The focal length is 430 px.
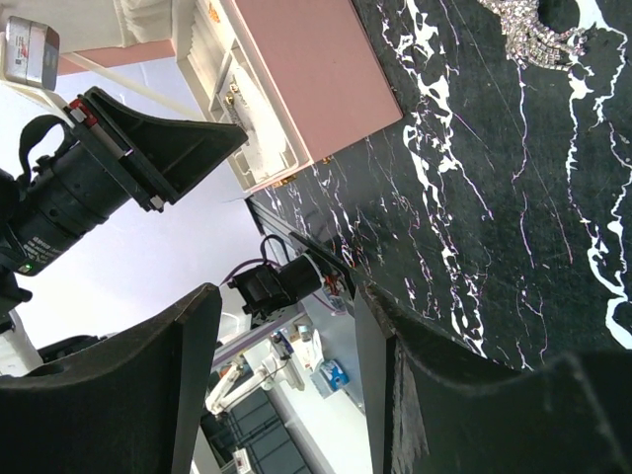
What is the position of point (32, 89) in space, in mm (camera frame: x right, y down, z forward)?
(-196, -102, 289)

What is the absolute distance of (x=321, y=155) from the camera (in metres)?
0.287

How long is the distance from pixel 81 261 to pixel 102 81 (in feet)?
1.123

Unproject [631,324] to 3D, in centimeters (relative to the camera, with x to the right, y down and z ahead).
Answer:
(16.6, 4.6, 22.6)

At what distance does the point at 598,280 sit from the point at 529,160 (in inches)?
2.95

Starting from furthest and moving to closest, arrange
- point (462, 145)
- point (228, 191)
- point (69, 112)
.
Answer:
point (228, 191)
point (69, 112)
point (462, 145)

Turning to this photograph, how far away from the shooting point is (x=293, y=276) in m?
0.666

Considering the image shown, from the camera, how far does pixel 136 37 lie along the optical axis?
0.429 metres

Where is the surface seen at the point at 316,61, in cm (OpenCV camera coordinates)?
(0.0, -11.6, 28.5)

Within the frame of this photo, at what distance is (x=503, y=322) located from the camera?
1.080ft

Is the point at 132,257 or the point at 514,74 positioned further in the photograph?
the point at 132,257

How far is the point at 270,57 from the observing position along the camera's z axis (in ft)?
0.900

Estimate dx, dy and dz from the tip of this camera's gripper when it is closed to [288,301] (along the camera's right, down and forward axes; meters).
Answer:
(-0.030, 0.079, 0.499)

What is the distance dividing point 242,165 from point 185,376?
39.9cm

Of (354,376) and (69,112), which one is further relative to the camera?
(354,376)

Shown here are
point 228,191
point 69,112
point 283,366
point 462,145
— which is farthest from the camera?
point 283,366

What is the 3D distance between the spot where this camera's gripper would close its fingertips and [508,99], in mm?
162

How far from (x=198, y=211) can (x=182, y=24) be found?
0.546 m

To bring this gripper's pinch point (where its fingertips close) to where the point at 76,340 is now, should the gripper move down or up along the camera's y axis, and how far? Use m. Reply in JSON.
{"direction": "down", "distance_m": 0.114}

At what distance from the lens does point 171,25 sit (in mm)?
433

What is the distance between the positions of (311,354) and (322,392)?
108mm

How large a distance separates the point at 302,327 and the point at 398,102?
840mm

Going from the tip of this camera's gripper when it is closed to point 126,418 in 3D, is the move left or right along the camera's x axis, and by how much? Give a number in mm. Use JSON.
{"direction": "left", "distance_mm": 20}

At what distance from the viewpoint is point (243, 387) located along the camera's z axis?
1687 mm

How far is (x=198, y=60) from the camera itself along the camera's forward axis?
449mm

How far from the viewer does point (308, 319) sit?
102.7 cm

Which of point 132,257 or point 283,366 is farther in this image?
point 283,366
